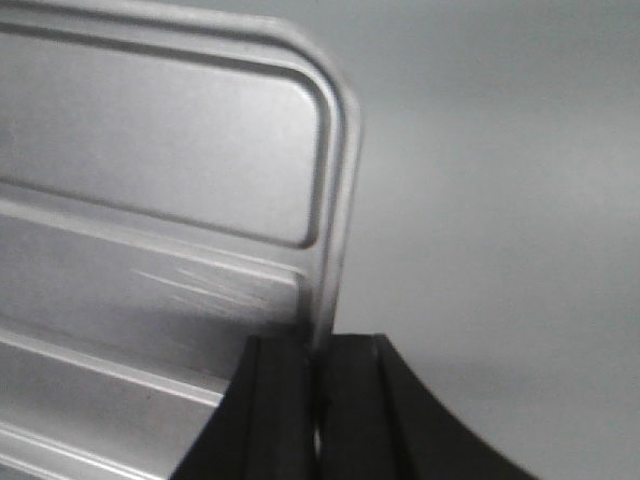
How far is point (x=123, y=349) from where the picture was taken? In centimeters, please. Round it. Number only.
14
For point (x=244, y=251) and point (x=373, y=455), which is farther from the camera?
point (x=244, y=251)
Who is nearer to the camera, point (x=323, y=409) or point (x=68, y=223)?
point (x=323, y=409)
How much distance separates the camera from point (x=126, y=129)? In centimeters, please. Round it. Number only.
12
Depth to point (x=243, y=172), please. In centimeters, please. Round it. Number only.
12
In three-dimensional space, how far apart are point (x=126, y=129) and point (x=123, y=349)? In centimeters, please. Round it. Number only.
6
